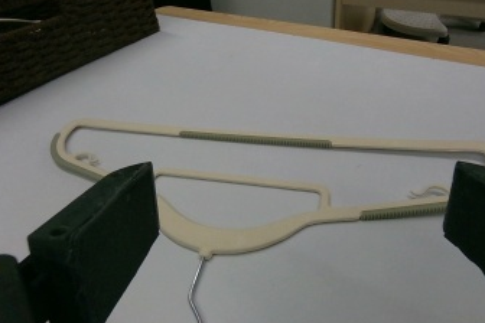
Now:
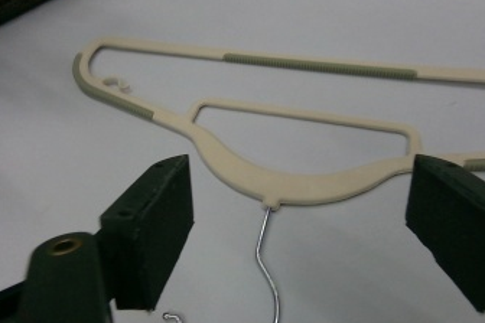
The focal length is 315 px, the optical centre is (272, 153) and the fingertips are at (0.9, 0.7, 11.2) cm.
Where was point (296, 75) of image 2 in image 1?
[237, 147]
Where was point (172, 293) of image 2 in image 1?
out of view
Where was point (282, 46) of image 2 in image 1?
[228, 123]
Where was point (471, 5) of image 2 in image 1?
[379, 86]
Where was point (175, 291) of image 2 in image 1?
out of view
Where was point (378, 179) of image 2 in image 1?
[294, 229]
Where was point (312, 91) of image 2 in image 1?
[248, 160]
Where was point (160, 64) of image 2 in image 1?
[127, 140]
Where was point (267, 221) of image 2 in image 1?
[200, 269]
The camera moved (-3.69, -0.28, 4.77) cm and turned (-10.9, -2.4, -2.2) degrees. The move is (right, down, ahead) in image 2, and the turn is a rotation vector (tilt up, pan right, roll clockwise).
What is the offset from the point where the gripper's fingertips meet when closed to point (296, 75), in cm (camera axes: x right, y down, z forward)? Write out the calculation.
In image 1: (237, 147)
Lens distortion: small
Without the rotation = (237, 147) rotated by (10.9, 2.4, 2.2) degrees = (251, 85)
Parallax in x = 251 - 296 = -45 px
Pixels from centre = 251 - 272 = -21 px
Depth = (focal length * move right - pixels from centre * move ahead) / parallax = (315 * (-3.69) - (-21) * 4.77) / (-45) = (-1162.35 - (-100.17)) / (-45) = -1062.18 / (-45) = 23.6 cm
Right of the camera = (x - centre x) * depth / focal length = (296 - 272) * 23.6 / 315 = 1.8 cm
Down from the camera = (y - centre y) * depth / focal length = (75 - 153) * 23.6 / 315 = -5.8 cm
From the fingertips = (right, down, depth) - fingertips = (1.8, -5.8, 23.6) - (0.9, 0.7, 11.2) = (0.9, -6.5, 12.4) cm
Between the fingers? no
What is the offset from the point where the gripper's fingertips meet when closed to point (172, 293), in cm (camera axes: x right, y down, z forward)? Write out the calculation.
In image 1: out of view, so can't triangulate
Depth: about 15.0 cm
Right of the camera = (x - centre x) * depth / focal length = (172 - 272) * 15.0 / 315 = -4.8 cm
Down from the camera = (y - centre y) * depth / focal length = (293 - 153) * 15.0 / 315 = 6.7 cm
From the fingertips = (right, down, depth) - fingertips = (-4.8, 6.7, 15.0) - (0.9, 0.7, 11.2) = (-5.7, 6.0, 3.8) cm
Between the fingers? no
